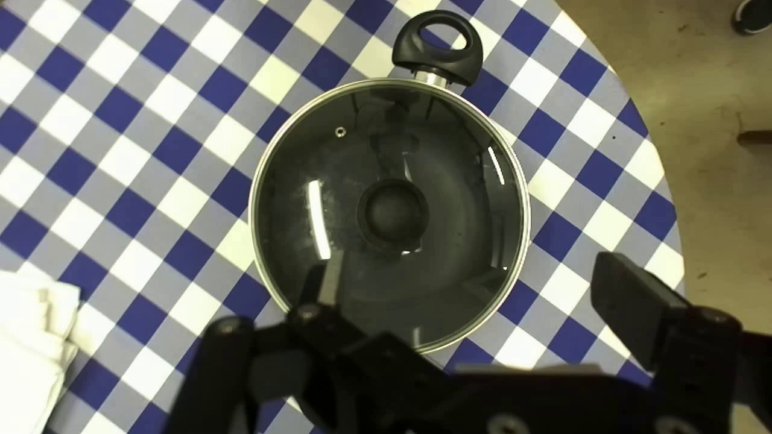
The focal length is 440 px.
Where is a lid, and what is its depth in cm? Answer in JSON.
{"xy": [387, 187], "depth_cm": 48.4}
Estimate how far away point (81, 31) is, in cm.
49.8
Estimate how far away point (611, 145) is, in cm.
51.4
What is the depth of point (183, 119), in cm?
49.6
